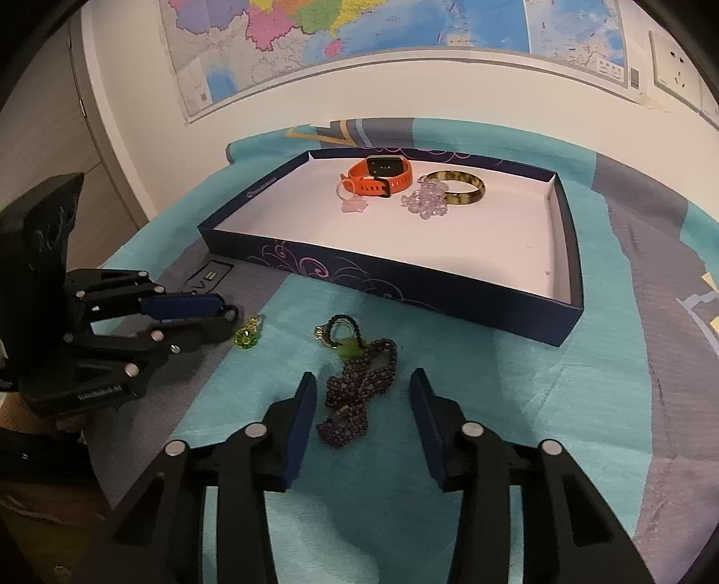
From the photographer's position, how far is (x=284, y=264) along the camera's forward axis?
0.626ft

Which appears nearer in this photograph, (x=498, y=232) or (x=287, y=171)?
(x=498, y=232)

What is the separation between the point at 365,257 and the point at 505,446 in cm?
11.1

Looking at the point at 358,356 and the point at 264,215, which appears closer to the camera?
the point at 358,356

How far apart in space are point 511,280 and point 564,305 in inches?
2.31

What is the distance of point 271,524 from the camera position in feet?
0.296

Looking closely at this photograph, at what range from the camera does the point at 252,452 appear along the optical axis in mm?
67

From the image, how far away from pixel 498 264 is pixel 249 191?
25.1 centimetres

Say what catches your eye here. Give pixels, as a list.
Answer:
- purple bead bracelet (360, 391)

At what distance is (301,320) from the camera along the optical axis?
16.6cm

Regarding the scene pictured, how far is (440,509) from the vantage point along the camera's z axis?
86mm

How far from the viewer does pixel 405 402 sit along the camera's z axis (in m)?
0.121

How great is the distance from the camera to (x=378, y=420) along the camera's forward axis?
0.388ft

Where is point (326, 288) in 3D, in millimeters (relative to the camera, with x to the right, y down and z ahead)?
(-23, -15, 180)

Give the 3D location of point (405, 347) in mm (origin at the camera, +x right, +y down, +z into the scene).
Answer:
(23, 19, 141)

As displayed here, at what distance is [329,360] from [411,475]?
7.3 centimetres

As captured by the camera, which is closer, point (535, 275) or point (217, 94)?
point (535, 275)

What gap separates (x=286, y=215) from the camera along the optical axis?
25.5 centimetres
